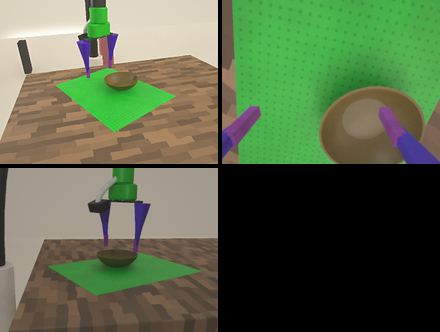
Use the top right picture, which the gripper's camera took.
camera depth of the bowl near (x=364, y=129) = 20 centimetres.
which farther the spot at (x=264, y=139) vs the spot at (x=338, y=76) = The spot at (x=264, y=139).
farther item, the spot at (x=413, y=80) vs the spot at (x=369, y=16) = The spot at (x=413, y=80).
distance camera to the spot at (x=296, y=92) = 18 centimetres.
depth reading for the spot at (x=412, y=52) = 16 centimetres.
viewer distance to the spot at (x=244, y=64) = 17 centimetres.
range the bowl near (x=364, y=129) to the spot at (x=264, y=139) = 15 centimetres.
